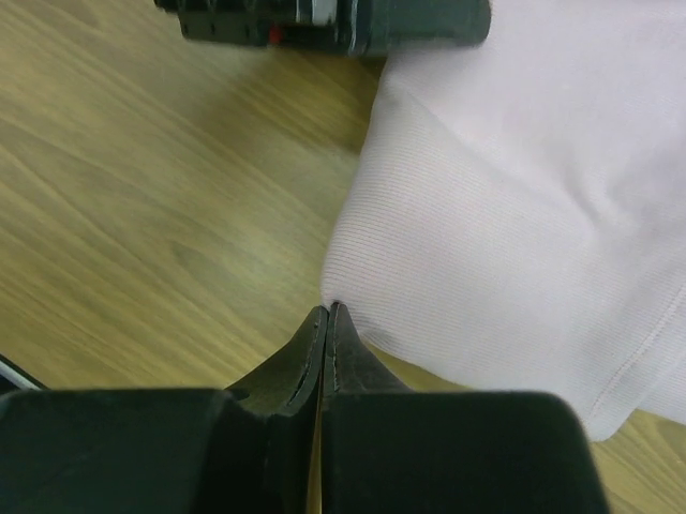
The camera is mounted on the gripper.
| pixel [47, 104] or pixel [564, 39] farther away | pixel [47, 104] |
| less depth (pixel [234, 343] vs pixel [385, 293]) | pixel [385, 293] |
| pixel [116, 82] z-depth (centimetres) | 20.4 |
| distance pixel [47, 104] to pixel [564, 39] (centimetres) | 24.2 |
| viewer distance to pixel [510, 40] (centimetres) | 17.4 |
| pixel [234, 343] to pixel [385, 293] straight line (centimetres) | 9.0 |
| pixel [390, 285] depth estimate (centimetres) | 18.0 |
